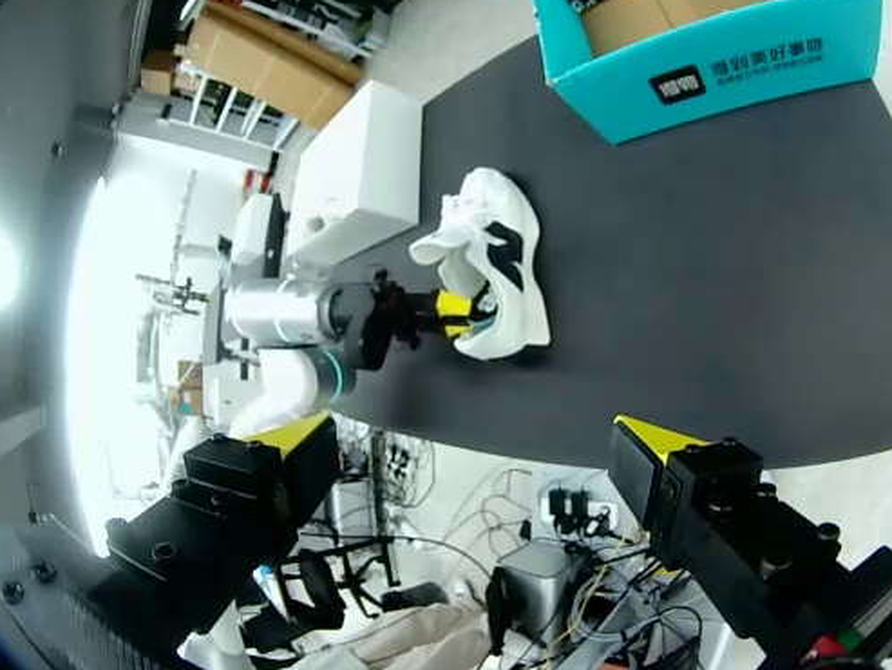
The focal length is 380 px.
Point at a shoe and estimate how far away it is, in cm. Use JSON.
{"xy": [483, 241], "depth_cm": 46.9}
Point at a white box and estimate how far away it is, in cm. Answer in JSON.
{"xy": [379, 185], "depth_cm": 67.5}
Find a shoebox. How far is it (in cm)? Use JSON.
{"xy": [710, 0], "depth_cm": 35.5}
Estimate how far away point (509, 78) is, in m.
0.623
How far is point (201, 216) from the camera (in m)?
4.088
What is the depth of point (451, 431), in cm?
60.3
